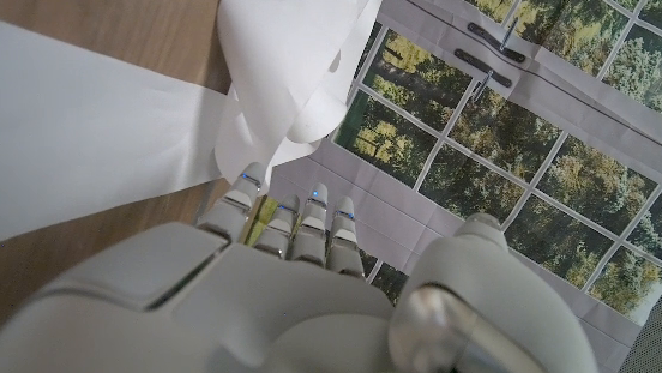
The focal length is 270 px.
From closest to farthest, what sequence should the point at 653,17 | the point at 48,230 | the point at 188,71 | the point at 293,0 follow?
1. the point at 48,230
2. the point at 188,71
3. the point at 293,0
4. the point at 653,17

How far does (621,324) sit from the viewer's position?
498 mm

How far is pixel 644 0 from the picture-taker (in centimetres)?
46.2

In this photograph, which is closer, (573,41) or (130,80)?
(130,80)

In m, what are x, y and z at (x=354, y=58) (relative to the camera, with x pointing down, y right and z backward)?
(-0.188, 0.039, -0.433)

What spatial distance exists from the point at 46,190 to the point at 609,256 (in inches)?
31.07

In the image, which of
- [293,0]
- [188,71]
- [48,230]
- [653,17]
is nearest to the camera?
[48,230]

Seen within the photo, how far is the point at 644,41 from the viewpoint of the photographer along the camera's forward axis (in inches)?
18.21

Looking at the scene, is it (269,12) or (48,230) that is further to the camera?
(269,12)

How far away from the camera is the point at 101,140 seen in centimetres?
14.8

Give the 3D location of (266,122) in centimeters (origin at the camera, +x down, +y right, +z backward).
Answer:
(-4.4, -4.7, -20.7)

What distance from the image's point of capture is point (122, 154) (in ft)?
0.541

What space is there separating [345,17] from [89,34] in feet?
0.624

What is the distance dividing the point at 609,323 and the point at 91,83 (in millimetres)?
839

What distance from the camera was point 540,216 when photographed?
51.1 centimetres

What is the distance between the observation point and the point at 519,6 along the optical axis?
49.2cm

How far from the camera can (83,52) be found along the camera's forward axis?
123 mm

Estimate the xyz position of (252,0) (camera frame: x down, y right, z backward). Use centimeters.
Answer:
(-12.0, -5.4, -19.7)

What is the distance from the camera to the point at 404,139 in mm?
541

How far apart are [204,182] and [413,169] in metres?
0.400

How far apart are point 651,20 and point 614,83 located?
117mm

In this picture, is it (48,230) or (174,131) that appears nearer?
(48,230)

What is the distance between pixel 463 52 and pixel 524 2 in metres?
0.133
